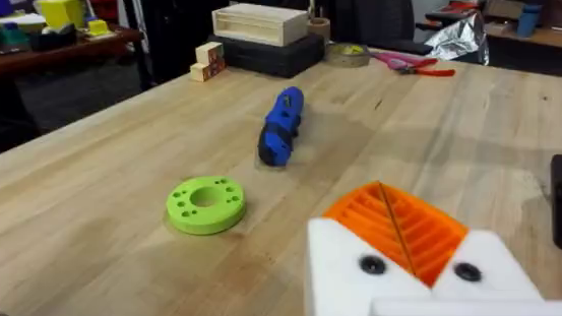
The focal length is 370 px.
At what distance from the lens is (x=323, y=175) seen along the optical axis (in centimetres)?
49.4

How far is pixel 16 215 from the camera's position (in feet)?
1.41

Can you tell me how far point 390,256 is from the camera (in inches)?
4.65

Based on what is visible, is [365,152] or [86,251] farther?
[365,152]

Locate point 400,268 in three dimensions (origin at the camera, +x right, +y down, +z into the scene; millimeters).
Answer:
(36, 33, 109)

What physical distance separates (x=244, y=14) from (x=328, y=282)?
2.627 feet

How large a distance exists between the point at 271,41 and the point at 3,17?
4.623ft

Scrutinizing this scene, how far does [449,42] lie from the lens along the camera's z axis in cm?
153.0

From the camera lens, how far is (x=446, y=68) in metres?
0.84

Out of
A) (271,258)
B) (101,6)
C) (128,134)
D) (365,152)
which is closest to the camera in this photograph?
(271,258)

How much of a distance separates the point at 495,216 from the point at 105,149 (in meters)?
0.53

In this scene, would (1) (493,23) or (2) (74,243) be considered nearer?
(2) (74,243)

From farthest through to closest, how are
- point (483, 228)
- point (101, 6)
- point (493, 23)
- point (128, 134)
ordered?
point (101, 6) > point (493, 23) > point (128, 134) > point (483, 228)

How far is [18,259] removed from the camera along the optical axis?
1.231 feet

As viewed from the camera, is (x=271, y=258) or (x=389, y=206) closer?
(x=389, y=206)

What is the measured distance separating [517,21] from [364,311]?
2.04m

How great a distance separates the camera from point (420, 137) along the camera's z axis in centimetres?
57.8

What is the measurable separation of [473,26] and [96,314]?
167.3 cm

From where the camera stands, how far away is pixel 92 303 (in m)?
0.33

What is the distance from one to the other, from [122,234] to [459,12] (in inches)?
72.12

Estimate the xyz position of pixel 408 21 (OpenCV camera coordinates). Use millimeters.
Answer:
(566, -604, 1645)

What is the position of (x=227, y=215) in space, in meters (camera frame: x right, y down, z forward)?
(-0.058, 0.062, 0.398)

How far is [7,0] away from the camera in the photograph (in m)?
1.61
